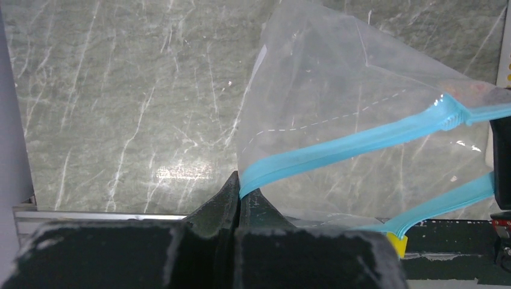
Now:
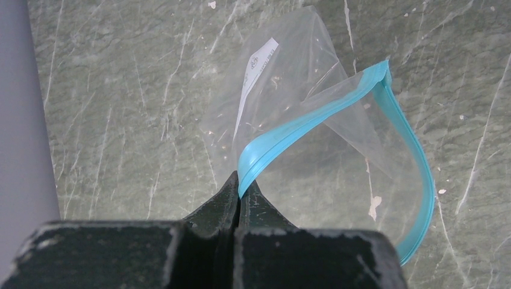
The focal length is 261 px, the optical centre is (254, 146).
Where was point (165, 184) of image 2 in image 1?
[160, 101]
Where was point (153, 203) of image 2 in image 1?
[143, 120]
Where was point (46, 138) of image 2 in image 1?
out of view
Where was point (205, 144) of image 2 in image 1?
[211, 65]
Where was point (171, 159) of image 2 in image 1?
[170, 76]
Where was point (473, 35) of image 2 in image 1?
[468, 12]
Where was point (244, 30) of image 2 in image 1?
out of view
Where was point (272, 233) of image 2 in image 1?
on the gripper
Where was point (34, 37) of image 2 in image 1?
out of view
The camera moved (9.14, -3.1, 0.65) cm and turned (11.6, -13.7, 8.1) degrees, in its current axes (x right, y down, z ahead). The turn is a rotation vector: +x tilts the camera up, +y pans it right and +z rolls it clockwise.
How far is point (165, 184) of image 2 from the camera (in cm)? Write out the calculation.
In image 1: (160, 101)
Lens distortion: small
Without the rotation = (160, 101) rotated by (-11.6, 13.7, -8.1) degrees = (225, 164)
Disparity in x = 225 - 165 = 60 px
Pixels from centre = 225 - 254 = -29 px
Depth = (focal length * move right - pixels from centre * move ahead) / disparity = (261 * 9.14 - (-29) * 0.65) / 60 = (2385.54 - (-18.85)) / 60 = 2404.39 / 60 = 40.1 cm
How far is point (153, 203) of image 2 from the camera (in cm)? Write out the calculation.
In image 1: (143, 120)
Lens distortion: small
Without the rotation = (143, 120) rotated by (-11.6, 13.7, -8.1) degrees = (212, 184)
Disparity in x = 212 - 153 = 59 px
Pixels from centre = 212 - 254 = -42 px
Depth = (focal length * move right - pixels from centre * move ahead) / disparity = (261 * 9.14 - (-42) * 0.65) / 59 = (2385.54 - (-27.3)) / 59 = 2412.84 / 59 = 40.9 cm
